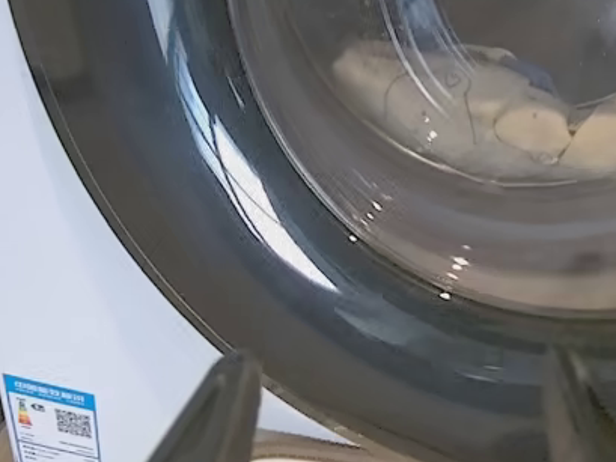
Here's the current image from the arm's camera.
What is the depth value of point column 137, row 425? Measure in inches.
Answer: about 21.4 in
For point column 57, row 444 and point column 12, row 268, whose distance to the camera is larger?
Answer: point column 57, row 444
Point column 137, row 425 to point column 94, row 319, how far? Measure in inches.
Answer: about 4.0 in
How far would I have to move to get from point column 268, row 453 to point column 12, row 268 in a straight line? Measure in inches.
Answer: about 7.8 in
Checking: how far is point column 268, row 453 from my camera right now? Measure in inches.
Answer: about 19.4 in
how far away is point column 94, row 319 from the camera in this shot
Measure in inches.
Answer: about 19.1 in
